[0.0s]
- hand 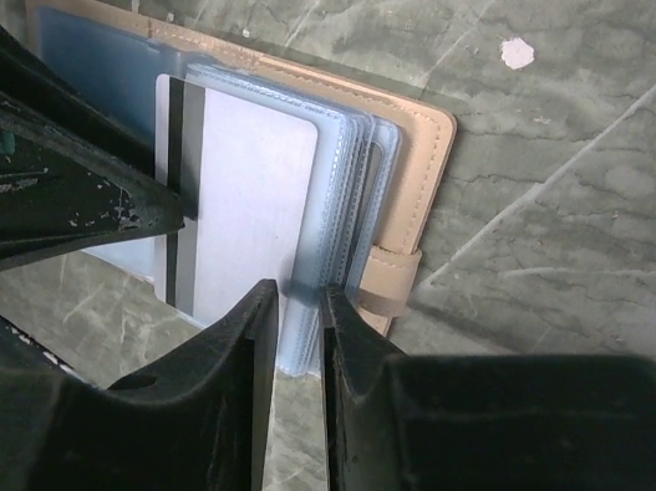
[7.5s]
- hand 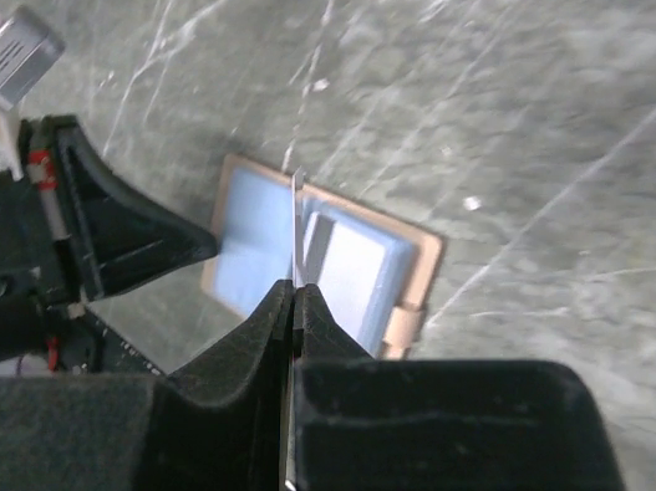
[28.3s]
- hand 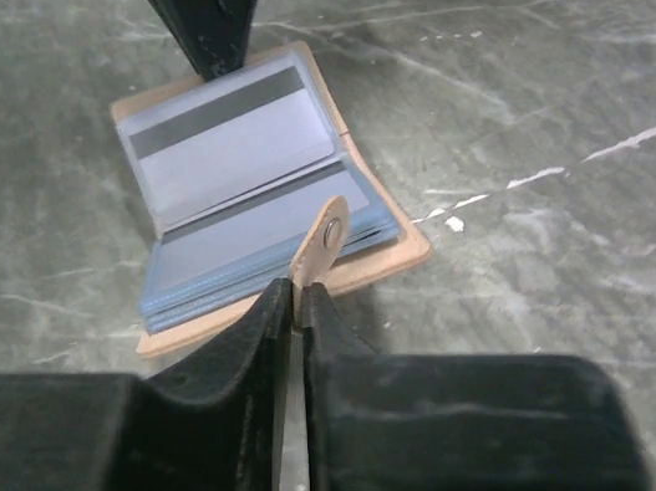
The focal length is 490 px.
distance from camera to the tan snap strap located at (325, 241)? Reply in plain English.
The estimated depth of the tan snap strap located at (325, 241) from the camera is 0.156 m.

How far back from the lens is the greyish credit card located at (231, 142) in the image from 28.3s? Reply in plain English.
The estimated depth of the greyish credit card located at (231, 142) in the image from 28.3s from the camera is 0.227 m.

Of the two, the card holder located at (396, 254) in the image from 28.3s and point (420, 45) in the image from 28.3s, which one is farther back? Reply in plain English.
Between the card holder located at (396, 254) in the image from 28.3s and point (420, 45) in the image from 28.3s, the one lying at greater depth is point (420, 45) in the image from 28.3s.

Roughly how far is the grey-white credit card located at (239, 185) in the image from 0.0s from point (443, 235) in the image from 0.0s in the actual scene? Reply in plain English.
A string stretched from the grey-white credit card located at (239, 185) in the image from 0.0s to point (443, 235) in the image from 0.0s would measure 0.061 m.

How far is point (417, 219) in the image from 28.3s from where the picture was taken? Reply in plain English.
The camera is separated from point (417, 219) in the image from 28.3s by 0.241 m.

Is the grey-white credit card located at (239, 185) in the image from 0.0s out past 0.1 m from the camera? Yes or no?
Yes.

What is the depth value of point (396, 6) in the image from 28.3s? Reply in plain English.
The camera sees point (396, 6) in the image from 28.3s at a depth of 0.304 m.

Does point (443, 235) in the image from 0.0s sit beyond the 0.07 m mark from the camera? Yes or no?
Yes.

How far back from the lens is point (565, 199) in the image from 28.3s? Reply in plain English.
The distance between the lens and point (565, 199) in the image from 28.3s is 0.239 m.

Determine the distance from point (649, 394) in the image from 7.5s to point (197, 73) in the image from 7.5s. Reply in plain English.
Point (197, 73) in the image from 7.5s lies at a distance from point (649, 394) in the image from 7.5s of about 0.320 m.

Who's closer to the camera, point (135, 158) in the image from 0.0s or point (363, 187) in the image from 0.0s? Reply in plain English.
Of point (135, 158) in the image from 0.0s and point (363, 187) in the image from 0.0s, nearest the camera position is point (363, 187) in the image from 0.0s.

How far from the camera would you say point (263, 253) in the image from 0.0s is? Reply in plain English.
Point (263, 253) in the image from 0.0s has a depth from the camera of 0.151 m.

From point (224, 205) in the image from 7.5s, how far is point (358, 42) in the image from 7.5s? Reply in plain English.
The 3D distance between point (224, 205) in the image from 7.5s and point (358, 42) in the image from 7.5s comes to 0.139 m.

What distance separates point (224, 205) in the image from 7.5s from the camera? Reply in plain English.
Measured from the camera, point (224, 205) in the image from 7.5s is 0.334 m away.

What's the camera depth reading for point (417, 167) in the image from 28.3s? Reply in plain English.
The depth of point (417, 167) in the image from 28.3s is 0.253 m.

